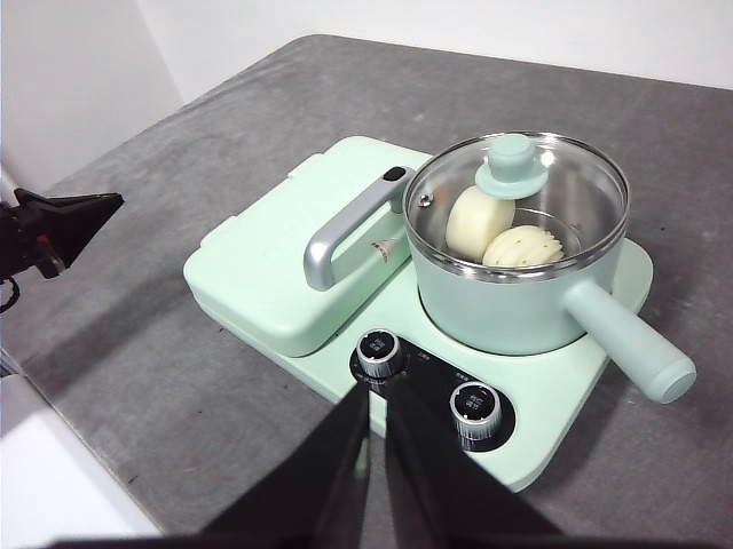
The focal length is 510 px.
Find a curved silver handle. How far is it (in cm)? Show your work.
Pixel: (387, 188)
Edge pixels: (305, 278), (408, 167)
Span in the image = √((408 - 305)² + (278 - 167)²) = 151 px
Actual span ≈ 13.3 cm
Depth = focal length × actual span / span in the image = 510 × 13.3 / 151 = 44.9 cm
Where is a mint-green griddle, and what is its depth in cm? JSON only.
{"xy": [245, 277], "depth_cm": 44.7}
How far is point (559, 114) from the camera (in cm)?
69.2
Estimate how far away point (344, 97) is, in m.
0.84
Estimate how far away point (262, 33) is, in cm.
116.5
